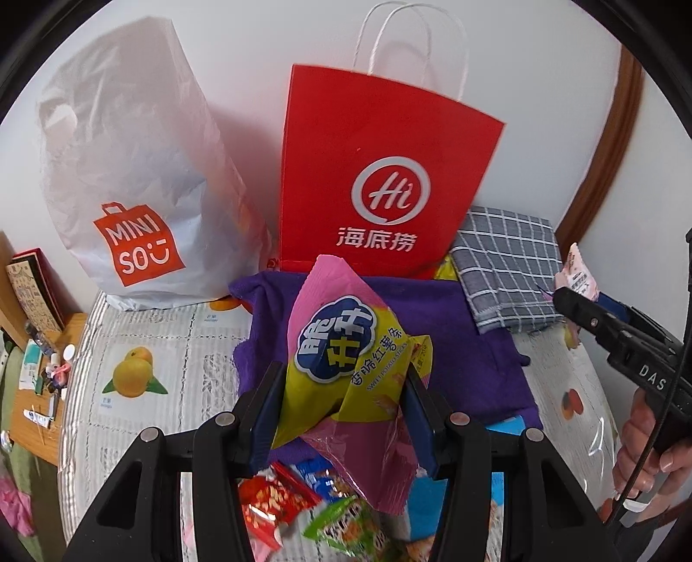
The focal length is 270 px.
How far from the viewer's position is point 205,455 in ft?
0.18

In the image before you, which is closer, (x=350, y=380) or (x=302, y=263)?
(x=350, y=380)

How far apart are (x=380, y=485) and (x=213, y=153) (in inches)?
10.80

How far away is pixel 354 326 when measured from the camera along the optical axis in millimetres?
96

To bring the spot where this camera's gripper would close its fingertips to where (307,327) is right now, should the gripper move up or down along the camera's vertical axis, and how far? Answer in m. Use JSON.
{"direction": "up", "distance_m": 0.024}

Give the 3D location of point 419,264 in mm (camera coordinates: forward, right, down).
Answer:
(350, 106, -49)

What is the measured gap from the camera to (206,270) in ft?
0.84

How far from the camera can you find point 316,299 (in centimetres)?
11.0

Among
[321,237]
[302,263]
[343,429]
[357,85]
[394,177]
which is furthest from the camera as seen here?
[302,263]

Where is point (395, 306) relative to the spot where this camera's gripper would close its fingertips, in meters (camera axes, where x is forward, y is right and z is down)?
(0.224, 0.074, -0.027)

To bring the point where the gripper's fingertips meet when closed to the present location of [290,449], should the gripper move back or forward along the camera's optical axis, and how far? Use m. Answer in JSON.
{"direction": "forward", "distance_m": 0.060}

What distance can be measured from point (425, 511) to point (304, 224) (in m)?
0.30

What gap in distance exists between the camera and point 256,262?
0.32 meters

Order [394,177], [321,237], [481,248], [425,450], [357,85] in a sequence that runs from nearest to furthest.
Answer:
[425,450] → [357,85] → [394,177] → [321,237] → [481,248]

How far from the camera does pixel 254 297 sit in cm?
29.1

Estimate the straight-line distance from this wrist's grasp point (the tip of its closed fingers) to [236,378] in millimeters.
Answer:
174

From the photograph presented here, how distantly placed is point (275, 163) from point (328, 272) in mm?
286

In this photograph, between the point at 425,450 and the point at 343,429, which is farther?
the point at 343,429

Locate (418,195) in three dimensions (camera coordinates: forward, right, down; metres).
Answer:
(0.263, 0.083, -0.114)

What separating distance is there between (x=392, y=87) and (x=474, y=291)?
27.9 cm

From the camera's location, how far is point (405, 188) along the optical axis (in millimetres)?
254

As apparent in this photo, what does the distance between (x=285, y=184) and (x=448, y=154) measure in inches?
6.62

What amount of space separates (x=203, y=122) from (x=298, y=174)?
0.347 ft

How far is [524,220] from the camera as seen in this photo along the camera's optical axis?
1.431ft

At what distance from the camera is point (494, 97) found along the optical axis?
277 millimetres

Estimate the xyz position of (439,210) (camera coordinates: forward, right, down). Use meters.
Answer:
(0.283, 0.115, -0.105)

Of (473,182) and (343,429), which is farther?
(473,182)
